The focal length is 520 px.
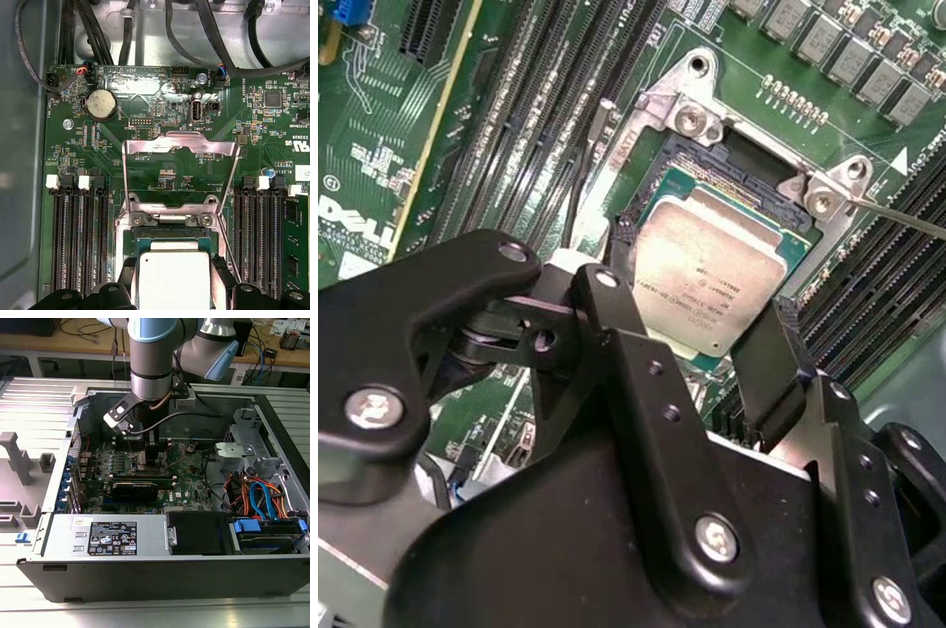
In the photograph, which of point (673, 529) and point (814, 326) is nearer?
point (673, 529)

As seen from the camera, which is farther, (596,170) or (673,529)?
(596,170)

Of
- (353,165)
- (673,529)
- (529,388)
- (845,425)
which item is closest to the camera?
(673,529)

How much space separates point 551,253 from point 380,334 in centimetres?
10.1

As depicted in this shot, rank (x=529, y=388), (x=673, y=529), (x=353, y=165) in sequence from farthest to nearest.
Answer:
1. (x=529, y=388)
2. (x=353, y=165)
3. (x=673, y=529)

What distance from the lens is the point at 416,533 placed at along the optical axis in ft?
0.205

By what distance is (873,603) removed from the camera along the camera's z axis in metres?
0.065

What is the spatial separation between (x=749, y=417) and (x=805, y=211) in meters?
0.066

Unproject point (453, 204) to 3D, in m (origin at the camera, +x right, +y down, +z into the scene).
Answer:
(-0.055, -0.034, 0.163)

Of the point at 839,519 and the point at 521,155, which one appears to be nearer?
the point at 839,519

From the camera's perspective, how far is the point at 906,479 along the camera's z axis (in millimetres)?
105

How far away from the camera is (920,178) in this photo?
5.93 inches

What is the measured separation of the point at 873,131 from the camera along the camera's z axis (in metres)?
0.144

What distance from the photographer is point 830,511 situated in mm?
82

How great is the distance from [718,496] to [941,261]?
132mm

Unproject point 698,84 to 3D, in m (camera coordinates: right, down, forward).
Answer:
(0.018, -0.063, 0.141)

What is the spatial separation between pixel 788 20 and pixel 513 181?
0.089m

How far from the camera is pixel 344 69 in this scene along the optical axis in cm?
15.0

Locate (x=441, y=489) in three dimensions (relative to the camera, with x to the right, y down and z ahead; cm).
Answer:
(-7.6, 7.0, 21.0)

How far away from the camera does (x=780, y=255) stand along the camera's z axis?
150mm

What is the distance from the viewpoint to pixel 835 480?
87mm
